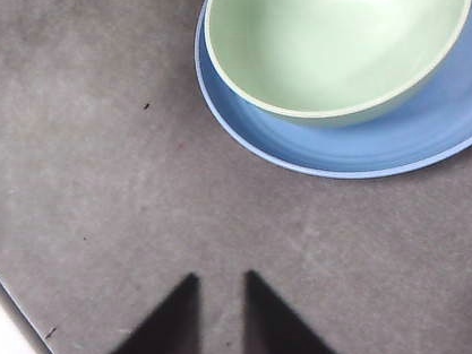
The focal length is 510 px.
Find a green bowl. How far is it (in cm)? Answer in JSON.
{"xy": [337, 7], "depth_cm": 32.3}
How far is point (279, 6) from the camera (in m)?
0.329
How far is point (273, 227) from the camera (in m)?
0.293
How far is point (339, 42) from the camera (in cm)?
31.7
